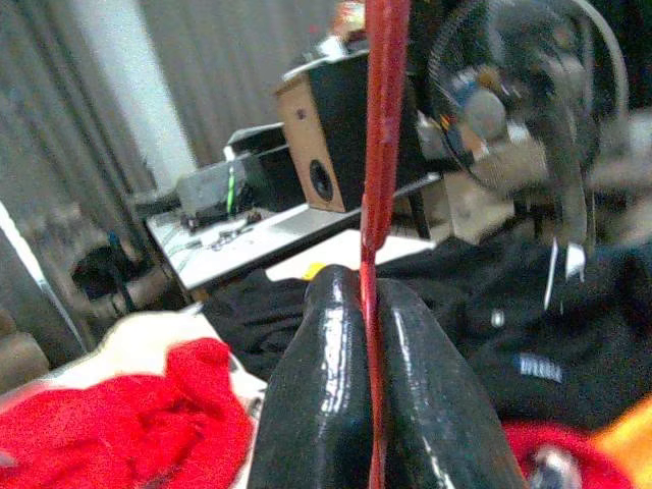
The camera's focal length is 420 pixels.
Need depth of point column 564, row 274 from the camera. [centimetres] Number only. 36.7
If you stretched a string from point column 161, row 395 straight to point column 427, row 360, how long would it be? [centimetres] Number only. 33.8
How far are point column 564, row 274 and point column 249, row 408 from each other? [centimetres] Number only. 29.3
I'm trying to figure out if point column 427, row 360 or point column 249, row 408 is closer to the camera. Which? point column 427, row 360
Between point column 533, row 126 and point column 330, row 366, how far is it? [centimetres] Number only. 95.5
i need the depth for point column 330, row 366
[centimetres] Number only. 6.2
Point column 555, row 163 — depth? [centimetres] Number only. 87.4
